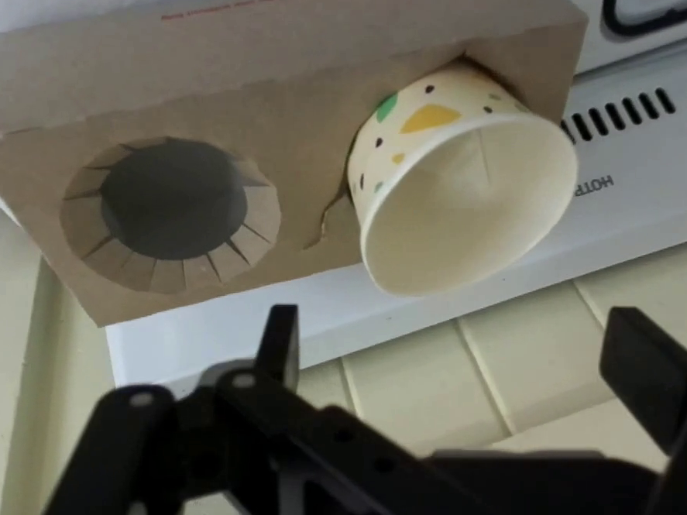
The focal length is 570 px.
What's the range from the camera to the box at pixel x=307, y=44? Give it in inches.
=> 8.1 inches
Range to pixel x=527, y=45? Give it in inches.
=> 8.1 inches
